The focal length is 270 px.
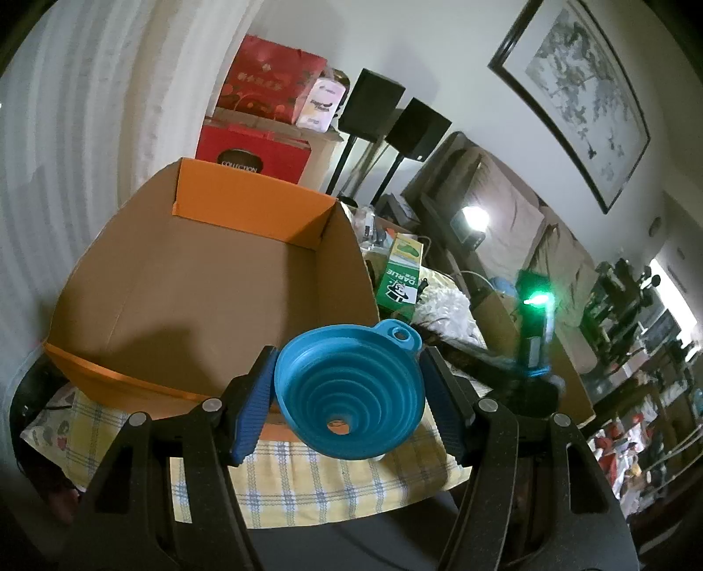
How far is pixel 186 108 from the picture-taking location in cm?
27.7

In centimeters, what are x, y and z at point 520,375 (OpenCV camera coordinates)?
(13.4, 7.0, 16.8)

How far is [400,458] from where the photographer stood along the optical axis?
232mm

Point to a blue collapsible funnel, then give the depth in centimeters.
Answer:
(352, 391), 11.5 centimeters

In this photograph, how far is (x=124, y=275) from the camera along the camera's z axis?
7.66 inches

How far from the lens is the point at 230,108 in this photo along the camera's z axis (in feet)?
1.576

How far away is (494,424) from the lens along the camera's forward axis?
0.210 ft

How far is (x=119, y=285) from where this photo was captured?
0.187 meters

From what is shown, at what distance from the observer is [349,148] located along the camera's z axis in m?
0.830

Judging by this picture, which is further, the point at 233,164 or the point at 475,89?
the point at 475,89

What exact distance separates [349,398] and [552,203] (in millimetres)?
1862

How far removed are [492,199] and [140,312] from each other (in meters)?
1.207

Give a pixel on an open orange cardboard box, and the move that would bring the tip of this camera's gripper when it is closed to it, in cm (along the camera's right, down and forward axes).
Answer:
[198, 281], offset (-16.9, -3.9, 14.2)

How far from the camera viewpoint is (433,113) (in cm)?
76.8

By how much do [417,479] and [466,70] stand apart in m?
1.330

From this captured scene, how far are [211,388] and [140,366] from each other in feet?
0.237

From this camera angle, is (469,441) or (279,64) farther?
(279,64)

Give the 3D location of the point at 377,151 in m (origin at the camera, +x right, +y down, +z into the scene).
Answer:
(0.130, -0.575, 1.046)

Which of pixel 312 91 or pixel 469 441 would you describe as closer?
pixel 469 441
